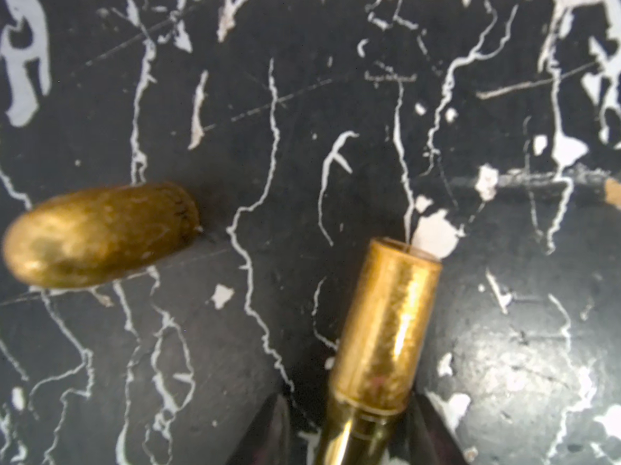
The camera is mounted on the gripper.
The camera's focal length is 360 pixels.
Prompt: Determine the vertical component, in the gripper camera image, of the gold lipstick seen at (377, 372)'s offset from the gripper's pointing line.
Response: up: 1.0 in

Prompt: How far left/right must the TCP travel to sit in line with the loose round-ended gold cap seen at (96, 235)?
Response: left: 1.8 in

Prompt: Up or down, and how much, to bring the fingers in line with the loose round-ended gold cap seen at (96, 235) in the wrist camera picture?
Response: up: 2.2 in

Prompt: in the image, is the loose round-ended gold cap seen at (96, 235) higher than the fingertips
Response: yes

